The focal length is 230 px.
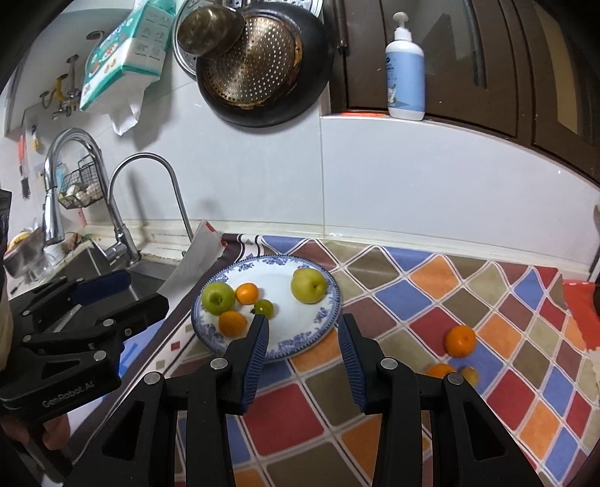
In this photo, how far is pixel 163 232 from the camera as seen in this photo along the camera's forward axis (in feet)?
1.717

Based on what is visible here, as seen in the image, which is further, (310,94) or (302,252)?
(302,252)

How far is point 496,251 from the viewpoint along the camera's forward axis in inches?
12.56

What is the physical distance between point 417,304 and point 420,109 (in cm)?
29.6

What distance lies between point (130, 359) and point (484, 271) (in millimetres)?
599

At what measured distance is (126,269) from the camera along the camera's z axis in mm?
474

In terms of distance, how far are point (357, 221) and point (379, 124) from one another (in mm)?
168

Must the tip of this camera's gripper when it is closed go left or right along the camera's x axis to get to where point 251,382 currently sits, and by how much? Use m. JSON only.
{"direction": "left", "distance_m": 0.020}

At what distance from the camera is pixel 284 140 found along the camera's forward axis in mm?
336

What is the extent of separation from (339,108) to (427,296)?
349 millimetres

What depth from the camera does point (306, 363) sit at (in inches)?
9.83

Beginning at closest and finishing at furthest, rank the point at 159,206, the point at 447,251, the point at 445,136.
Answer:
the point at 445,136 → the point at 447,251 → the point at 159,206

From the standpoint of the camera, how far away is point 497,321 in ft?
0.832

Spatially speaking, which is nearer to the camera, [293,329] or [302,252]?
[293,329]

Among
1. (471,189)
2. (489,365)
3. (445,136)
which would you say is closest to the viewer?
(489,365)

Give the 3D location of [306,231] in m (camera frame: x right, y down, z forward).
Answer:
(0.006, -0.048, 0.421)

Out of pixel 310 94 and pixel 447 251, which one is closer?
pixel 310 94

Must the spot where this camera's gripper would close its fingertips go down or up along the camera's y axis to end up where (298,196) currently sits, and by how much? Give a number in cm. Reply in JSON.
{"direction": "up", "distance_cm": 14.2}

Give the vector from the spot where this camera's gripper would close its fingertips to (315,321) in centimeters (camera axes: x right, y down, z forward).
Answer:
(1.5, 4.7, 16.2)

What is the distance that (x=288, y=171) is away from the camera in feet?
1.203

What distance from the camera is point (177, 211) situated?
48.5 cm

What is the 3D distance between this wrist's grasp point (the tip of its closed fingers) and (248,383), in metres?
0.061

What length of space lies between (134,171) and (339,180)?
1.709ft

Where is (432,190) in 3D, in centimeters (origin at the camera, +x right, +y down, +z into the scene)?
(20.4, -10.5, 31.3)

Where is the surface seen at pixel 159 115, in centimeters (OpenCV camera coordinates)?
(-30.5, -30.2, 35.1)

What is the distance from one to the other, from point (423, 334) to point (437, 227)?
0.184 m

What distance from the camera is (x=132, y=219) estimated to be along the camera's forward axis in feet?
1.827
